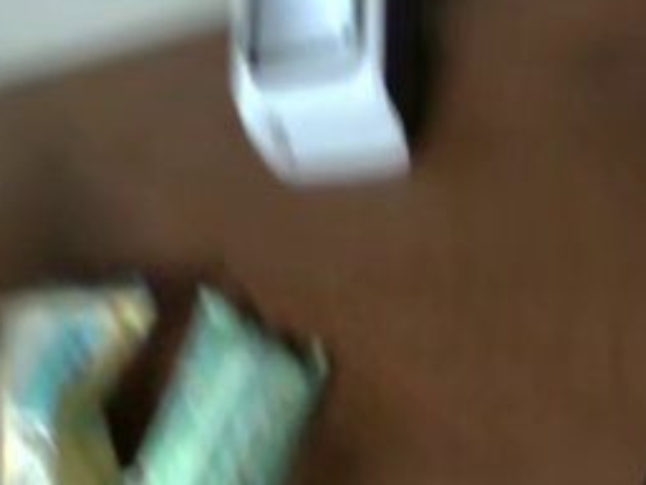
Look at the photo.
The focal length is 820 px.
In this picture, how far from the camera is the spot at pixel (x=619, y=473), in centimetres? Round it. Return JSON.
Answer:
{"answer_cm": 33}
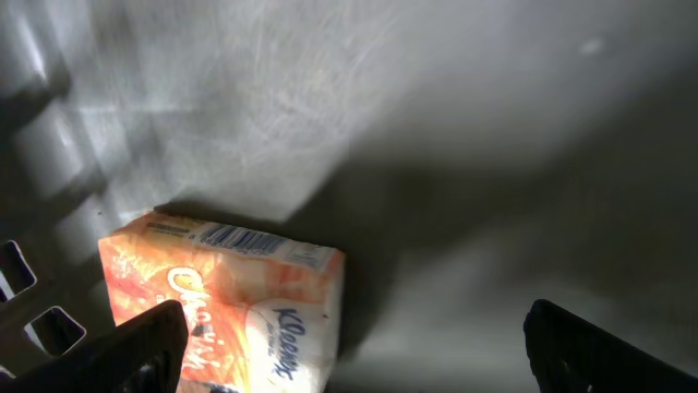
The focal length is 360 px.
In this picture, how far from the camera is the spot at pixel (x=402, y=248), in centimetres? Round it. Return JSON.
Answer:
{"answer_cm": 11}
